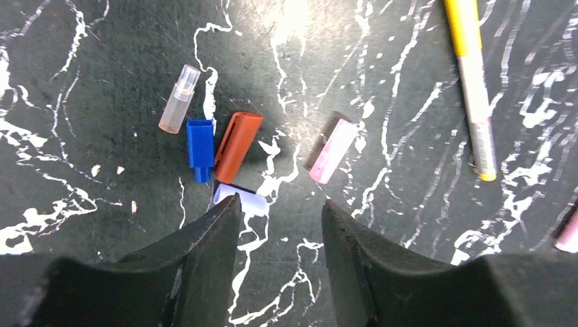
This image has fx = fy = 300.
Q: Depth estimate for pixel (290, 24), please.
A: 0.144 m
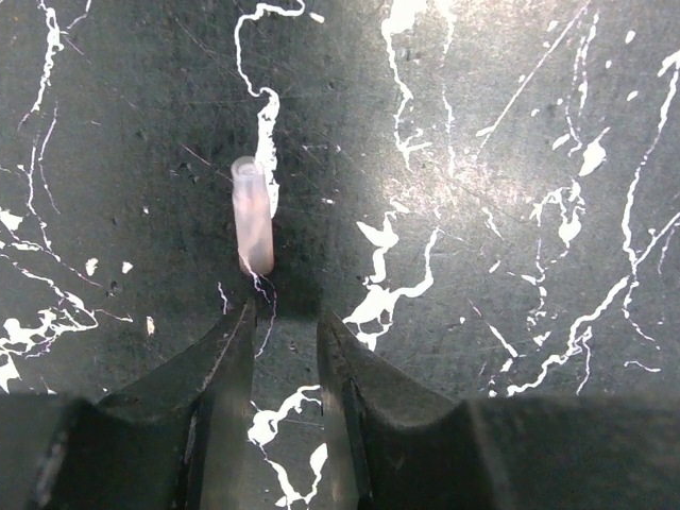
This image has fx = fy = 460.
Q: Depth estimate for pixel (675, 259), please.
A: 0.153 m
